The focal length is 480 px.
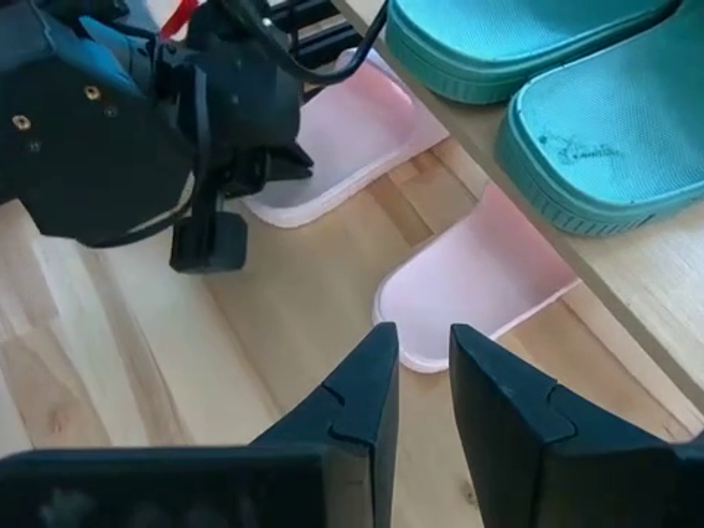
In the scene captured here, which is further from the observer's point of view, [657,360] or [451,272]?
[451,272]

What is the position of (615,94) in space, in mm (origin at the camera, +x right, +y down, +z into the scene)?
(123, -79, 213)

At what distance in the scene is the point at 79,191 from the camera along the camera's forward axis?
0.646ft

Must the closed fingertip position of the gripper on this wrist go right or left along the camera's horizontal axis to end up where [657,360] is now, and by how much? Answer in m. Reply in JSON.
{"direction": "right", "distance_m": 0.112}

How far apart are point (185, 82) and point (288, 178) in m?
0.114

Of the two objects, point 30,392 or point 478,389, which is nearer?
point 478,389

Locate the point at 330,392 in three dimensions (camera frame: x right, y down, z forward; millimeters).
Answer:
(-3, 19, 72)

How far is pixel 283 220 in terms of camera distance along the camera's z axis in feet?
1.239

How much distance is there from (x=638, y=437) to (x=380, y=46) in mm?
236

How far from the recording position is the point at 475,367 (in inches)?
3.42

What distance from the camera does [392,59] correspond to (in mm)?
247

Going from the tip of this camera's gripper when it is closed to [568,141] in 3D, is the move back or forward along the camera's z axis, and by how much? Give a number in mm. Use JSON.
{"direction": "forward", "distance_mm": 97}

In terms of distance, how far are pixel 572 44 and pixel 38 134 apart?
0.764 ft

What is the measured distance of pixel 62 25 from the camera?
19.6 cm

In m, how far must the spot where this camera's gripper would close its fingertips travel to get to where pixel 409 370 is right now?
0.230

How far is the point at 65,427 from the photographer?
0.321 metres

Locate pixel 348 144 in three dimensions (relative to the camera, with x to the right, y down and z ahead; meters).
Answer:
(-0.002, -0.102, 0.412)

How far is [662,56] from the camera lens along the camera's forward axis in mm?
222

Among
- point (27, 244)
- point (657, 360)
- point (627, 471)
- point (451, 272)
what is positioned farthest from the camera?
point (27, 244)

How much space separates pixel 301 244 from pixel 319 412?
312mm

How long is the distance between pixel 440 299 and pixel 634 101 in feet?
0.546

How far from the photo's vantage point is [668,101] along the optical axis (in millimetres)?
212

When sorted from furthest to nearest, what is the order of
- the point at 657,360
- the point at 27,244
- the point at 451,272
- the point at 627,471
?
the point at 27,244
the point at 451,272
the point at 657,360
the point at 627,471

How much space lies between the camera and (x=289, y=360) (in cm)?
33.6

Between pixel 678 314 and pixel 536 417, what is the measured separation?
0.172 meters

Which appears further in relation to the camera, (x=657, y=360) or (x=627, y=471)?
(x=657, y=360)

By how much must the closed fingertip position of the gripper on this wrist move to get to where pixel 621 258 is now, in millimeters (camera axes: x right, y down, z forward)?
(101, -20, 97)
